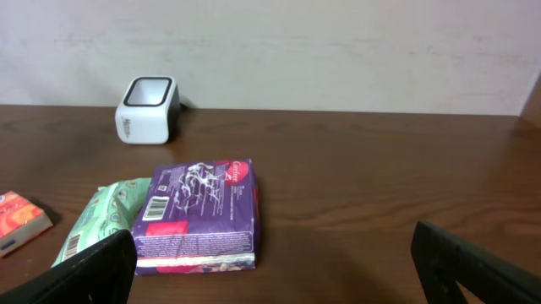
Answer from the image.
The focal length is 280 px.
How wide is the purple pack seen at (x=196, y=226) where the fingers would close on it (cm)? 11.2 centimetres
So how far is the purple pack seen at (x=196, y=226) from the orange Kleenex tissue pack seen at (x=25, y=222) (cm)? 19.3 centimetres
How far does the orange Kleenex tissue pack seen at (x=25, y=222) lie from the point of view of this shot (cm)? 28.4 centimetres
